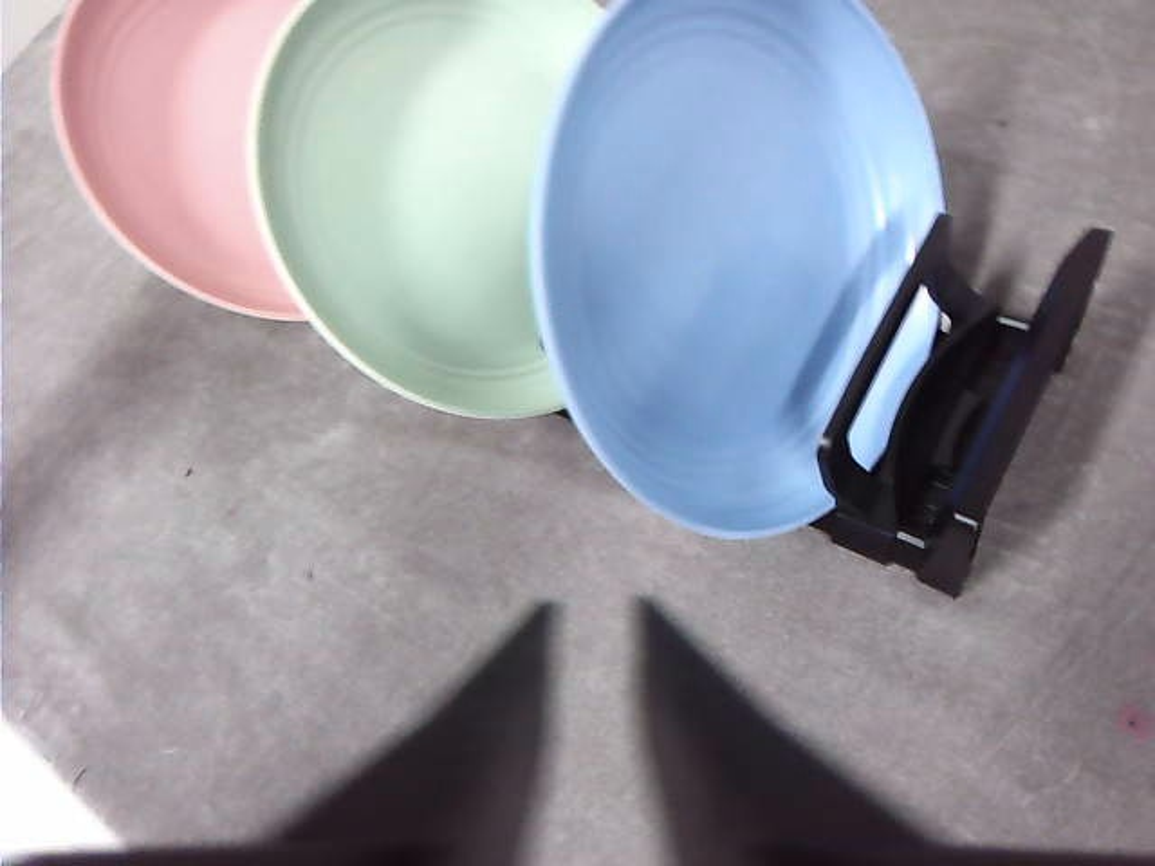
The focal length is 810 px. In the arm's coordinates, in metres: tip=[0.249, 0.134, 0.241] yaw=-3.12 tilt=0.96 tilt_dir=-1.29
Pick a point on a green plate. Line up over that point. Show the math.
Green plate: at (399, 130)
Spot straight below the gripper: (789, 799)
Offset right in the picture ~ -0.117 m
Offset up in the picture ~ 0.253 m
Picture right, in the arm's axes = (cos(yaw), sin(yaw)) = (cos(-3.12), sin(-3.12)) = (-1.000, -0.022)
Picture up, in the arm's axes = (-sin(yaw), cos(yaw)) = (0.022, -1.000)
Move = offset right * picture right + offset up * picture up = -0.117 * (-1.000, -0.022) + 0.253 * (0.022, -1.000) = (0.123, -0.250) m
Target = tip + move = (0.249, 0.134) + (0.123, -0.250) = (0.372, -0.116) m
Distance to move = sqrt(0.123**2 + (-0.250)**2) = 0.279 m
Lined up before moving (within 0.02 m)? 0.279 >= 0.02, so no
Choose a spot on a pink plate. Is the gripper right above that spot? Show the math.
Pink plate: at (154, 76)
Spot straight below the gripper: (789, 799)
Offset right in the picture ~ -0.256 m
Offset up in the picture ~ 0.326 m
Picture right, in the arm's axes = (cos(yaw), sin(yaw)) = (cos(-3.12), sin(-3.12)) = (-1.000, -0.022)
Picture up, in the arm's axes = (-sin(yaw), cos(yaw)) = (0.022, -1.000)
Move = offset right * picture right + offset up * picture up = -0.256 * (-1.000, -0.022) + 0.326 * (0.022, -1.000) = (0.263, -0.320) m
Target = tip + move = (0.249, 0.134) + (0.263, -0.320) = (0.512, -0.186) m
Distance to move = sqrt(0.263**2 + (-0.320)**2) = 0.414 m
Lined up (within 0.02 m)? 0.414 >= 0.02, so no
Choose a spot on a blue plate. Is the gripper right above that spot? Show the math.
Blue plate: at (740, 184)
Spot straight below the gripper: (789, 799)
Offset right in the picture ~ 0.020 m, ignoring height (the point only appears left of the landing spot because of the viewpoint)
Offset up in the picture ~ 0.195 m
Picture right, in the arm's axes = (cos(yaw), sin(yaw)) = (cos(-3.12), sin(-3.12)) = (-1.000, -0.022)
Picture up, in the arm's axes = (-sin(yaw), cos(yaw)) = (0.022, -1.000)
Move = offset right * picture right + offset up * picture up = 0.020 * (-1.000, -0.022) + 0.195 * (0.022, -1.000) = (-0.016, -0.195) m
Target = tip + move = (0.249, 0.134) + (-0.016, -0.195) = (0.233, -0.061) m
Distance to move = sqrt((-0.016)**2 + (-0.195)**2) = 0.196 m
Lined up (within 0.02 m)? 0.196 >= 0.02, so no
